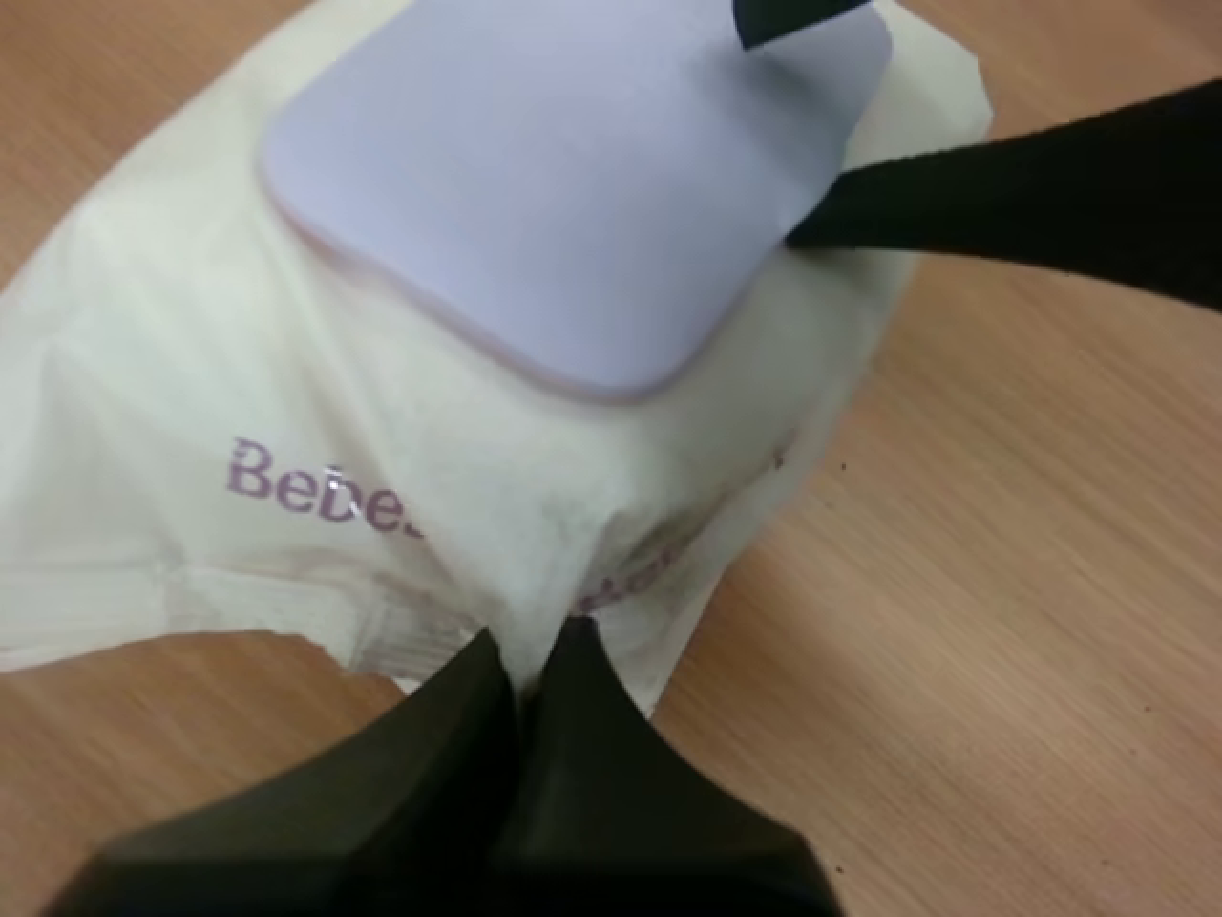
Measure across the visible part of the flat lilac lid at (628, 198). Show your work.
Physical size ≈ 8.3 cm
Edges: (275, 198), (820, 198)
Apparent size = 820 - 275 = 545 px
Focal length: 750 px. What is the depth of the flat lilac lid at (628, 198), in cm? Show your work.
Distance from the camera = focal length × physical size / apparent size = 750 × 8.3 / 545 = 11.4 cm
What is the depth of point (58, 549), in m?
0.112
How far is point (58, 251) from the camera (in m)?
0.102
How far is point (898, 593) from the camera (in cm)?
18.1
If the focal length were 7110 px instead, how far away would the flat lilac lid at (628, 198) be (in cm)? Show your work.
Distance from the camera = focal length × physical size / apparent size = 7110 × 8.3 / 545 = 108.3 cm
